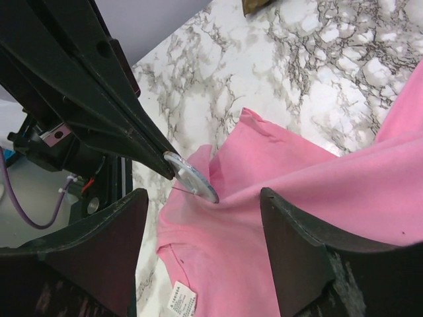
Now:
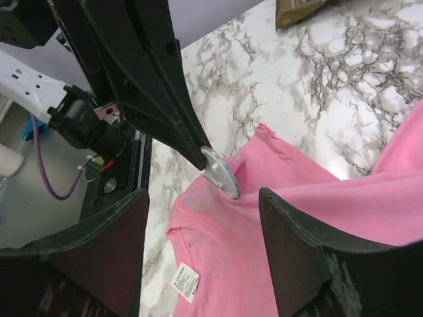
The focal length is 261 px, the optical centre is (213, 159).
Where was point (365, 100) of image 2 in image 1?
[347, 76]
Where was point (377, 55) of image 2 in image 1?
[354, 27]
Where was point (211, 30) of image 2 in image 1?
[178, 25]
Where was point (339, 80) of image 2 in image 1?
[317, 60]
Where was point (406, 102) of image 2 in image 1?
[393, 73]
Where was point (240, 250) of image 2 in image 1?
[236, 260]
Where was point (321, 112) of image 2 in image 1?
[303, 97]
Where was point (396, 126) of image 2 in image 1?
[386, 101]
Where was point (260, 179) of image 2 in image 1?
[248, 179]
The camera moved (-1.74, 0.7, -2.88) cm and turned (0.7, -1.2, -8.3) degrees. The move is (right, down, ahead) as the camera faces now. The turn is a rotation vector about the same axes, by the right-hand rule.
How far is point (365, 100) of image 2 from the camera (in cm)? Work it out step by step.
Match in image 1: (347, 76)
Lens distortion: small
With the camera's turn undone = (347, 76) rotated by (-0.7, 1.2, 8.3) degrees = (364, 99)
Shift in x = 364 - 365 = -1 px, too small to triangulate
Depth ≈ 32.0 cm
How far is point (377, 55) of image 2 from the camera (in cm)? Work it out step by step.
Match in image 1: (354, 27)
Lens distortion: small
With the camera's turn undone = (354, 27) rotated by (-0.7, 1.2, 8.3) degrees = (378, 52)
Shift in y = 52 - 55 = -3 px, too small to triangulate
Depth ≈ 34.4 cm
